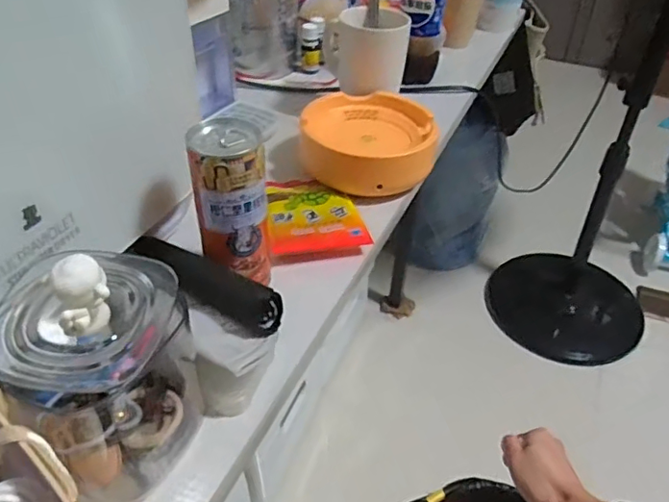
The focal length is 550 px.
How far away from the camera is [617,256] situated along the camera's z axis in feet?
4.877

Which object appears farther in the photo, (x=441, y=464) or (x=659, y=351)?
(x=659, y=351)

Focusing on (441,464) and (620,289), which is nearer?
(441,464)

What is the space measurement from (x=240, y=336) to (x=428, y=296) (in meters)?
1.095

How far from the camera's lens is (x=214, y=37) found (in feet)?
1.950

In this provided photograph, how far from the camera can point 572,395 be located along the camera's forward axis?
4.310ft

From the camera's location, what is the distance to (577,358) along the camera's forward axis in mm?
1330

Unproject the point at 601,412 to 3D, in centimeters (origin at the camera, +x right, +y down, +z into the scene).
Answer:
(64.0, 38.6, 131.2)

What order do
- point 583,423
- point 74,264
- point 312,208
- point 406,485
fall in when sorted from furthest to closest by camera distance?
point 583,423 > point 406,485 > point 312,208 > point 74,264

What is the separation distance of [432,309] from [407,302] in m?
0.067

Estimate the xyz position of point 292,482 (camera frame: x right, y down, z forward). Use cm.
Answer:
(-7.8, 43.1, 102.5)

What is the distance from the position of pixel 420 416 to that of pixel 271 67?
82.8cm

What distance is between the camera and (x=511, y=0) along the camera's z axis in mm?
859

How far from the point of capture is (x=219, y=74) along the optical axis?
629mm

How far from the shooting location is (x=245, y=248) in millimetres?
403

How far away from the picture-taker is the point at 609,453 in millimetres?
1299

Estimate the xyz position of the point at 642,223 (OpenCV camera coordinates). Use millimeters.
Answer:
(938, -83, 1662)

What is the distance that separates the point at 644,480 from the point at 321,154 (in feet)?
3.995

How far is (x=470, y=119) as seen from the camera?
4.122ft

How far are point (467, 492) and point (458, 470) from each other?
0.868ft

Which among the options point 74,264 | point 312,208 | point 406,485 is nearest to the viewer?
point 74,264

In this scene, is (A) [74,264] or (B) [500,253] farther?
(B) [500,253]

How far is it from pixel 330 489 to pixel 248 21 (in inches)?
31.74
